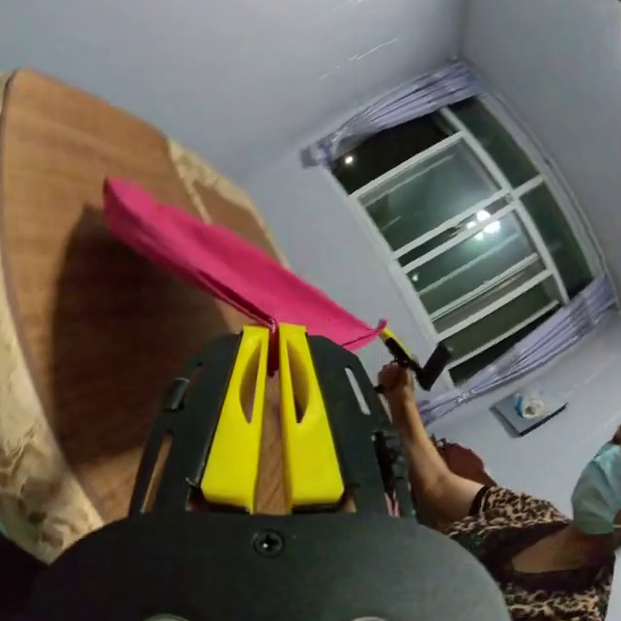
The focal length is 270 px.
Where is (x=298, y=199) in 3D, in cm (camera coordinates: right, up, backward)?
(-14.3, 169.1, -398.4)

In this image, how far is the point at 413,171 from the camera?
381.6 centimetres

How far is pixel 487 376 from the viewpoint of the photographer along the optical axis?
329.9 centimetres

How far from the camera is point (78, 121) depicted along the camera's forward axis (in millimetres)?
788

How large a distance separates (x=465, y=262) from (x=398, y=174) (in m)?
1.622

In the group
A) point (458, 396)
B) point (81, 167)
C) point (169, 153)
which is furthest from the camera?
point (458, 396)

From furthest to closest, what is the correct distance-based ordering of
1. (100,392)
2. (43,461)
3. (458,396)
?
(458,396), (100,392), (43,461)

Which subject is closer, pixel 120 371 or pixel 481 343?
pixel 120 371

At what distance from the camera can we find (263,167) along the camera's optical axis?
4061 mm

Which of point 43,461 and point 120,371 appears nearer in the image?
point 43,461

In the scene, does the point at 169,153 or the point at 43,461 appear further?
the point at 169,153

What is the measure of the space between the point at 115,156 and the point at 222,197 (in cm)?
110.7

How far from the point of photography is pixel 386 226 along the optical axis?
3.923 meters

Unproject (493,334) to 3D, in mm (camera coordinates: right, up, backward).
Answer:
(2734, -305, -3597)

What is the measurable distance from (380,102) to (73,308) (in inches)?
180.08

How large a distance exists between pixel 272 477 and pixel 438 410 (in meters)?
3.229

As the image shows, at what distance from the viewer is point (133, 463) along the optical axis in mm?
455

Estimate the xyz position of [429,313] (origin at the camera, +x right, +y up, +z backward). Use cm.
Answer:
(172.4, -2.2, -378.8)

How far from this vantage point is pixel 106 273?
0.654m

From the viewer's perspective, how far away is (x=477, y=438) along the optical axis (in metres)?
2.855

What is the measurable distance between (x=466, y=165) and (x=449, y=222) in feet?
3.432

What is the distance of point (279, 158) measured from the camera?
4031 millimetres

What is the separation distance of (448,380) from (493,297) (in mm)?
1373
